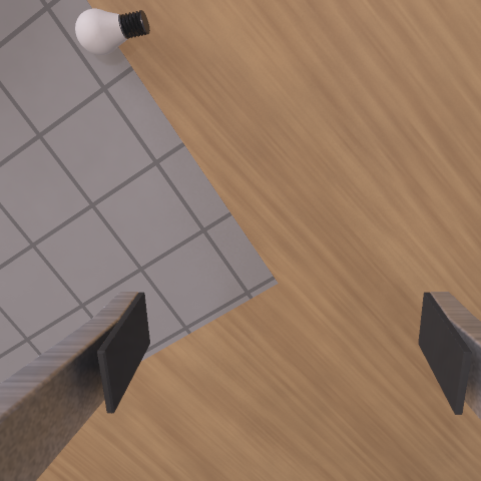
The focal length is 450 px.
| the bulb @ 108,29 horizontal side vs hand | left |
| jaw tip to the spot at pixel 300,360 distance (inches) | 6.4 |
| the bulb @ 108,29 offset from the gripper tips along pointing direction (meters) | 0.114 |
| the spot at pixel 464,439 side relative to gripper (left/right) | right |
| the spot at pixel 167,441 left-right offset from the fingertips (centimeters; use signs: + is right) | -8.3 |
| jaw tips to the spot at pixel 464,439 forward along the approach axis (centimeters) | 12.3 |
